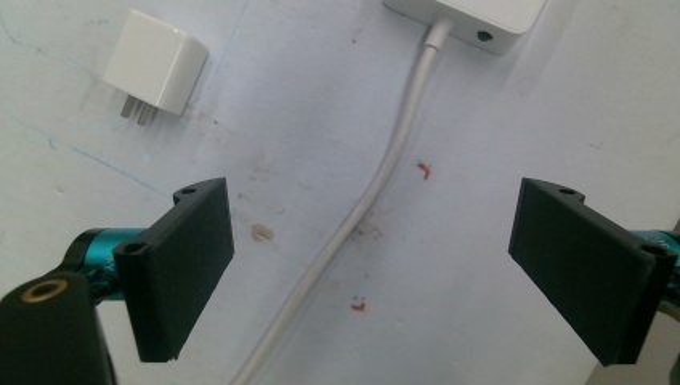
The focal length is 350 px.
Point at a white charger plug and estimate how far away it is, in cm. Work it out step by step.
Pixel: (159, 56)
Opposite edges: (139, 101), (172, 26)
Size in pixels = √((172 - 139)² + (101 - 26)²) = 82 px
True size ≈ 5.0 cm
Distance = focal length × true size / size in pixels = 350 × 5.0 / 82 = 21.3 cm
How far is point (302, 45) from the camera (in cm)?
22.4
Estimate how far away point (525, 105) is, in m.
0.210
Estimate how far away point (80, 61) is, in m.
0.241
